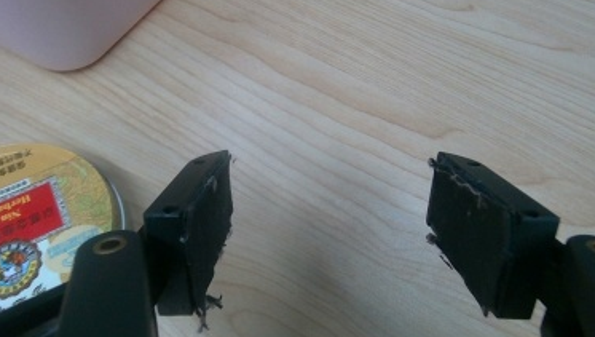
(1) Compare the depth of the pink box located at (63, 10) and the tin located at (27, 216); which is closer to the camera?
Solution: tin
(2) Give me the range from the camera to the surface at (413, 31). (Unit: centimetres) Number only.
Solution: 20.6
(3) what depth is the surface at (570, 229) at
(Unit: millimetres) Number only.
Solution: 165
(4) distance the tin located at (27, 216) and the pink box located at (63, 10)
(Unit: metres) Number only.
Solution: 0.087
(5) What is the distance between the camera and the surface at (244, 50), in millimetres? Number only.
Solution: 185
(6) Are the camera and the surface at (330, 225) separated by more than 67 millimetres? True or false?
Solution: True
